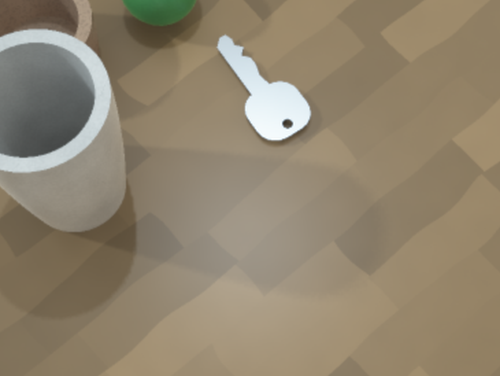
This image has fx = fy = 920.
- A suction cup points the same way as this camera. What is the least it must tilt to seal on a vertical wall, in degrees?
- 68 deg.
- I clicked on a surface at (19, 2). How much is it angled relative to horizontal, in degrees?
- 87 deg.
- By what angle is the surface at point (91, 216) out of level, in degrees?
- 83 deg.
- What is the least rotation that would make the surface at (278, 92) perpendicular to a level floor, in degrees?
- 90 deg.
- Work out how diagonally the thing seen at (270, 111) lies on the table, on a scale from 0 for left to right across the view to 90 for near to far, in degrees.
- 57 deg.
